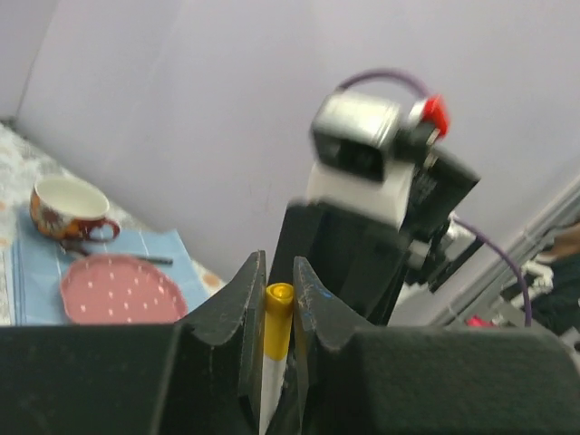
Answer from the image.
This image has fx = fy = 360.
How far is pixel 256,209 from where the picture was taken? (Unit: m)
0.765
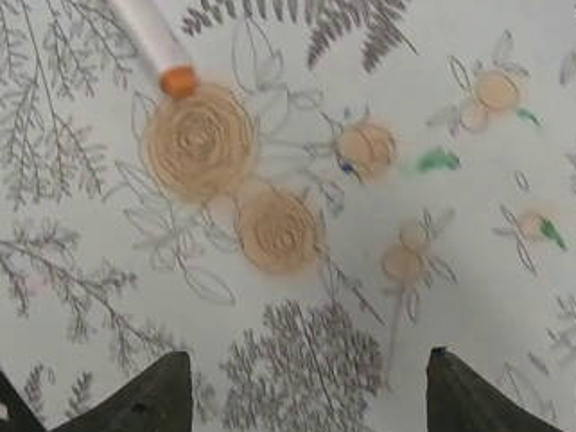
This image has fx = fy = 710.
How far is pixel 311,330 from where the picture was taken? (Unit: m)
0.232
